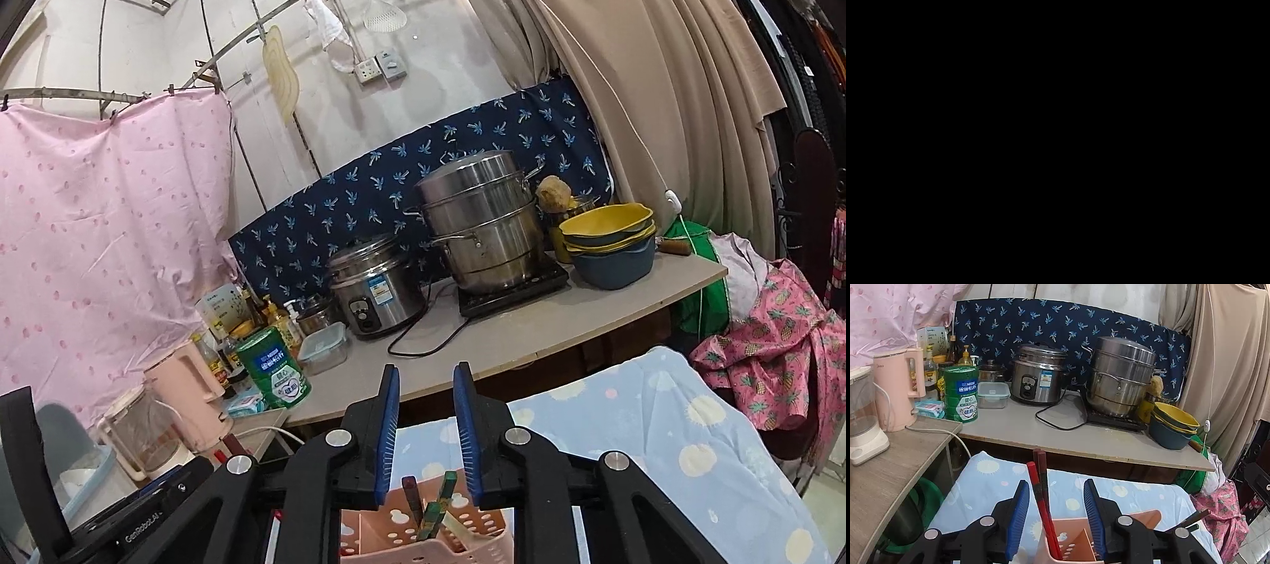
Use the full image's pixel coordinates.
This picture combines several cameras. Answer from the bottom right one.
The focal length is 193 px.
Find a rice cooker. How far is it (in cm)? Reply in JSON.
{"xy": [1038, 375], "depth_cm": 78.8}
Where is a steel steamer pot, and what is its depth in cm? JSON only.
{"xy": [1119, 378], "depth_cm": 70.1}
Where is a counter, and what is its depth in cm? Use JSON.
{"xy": [1080, 440], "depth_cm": 66.6}
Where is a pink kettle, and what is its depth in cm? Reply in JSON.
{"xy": [898, 387], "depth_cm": 41.6}
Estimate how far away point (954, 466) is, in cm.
69.2
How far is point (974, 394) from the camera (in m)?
0.614
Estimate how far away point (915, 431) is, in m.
0.478
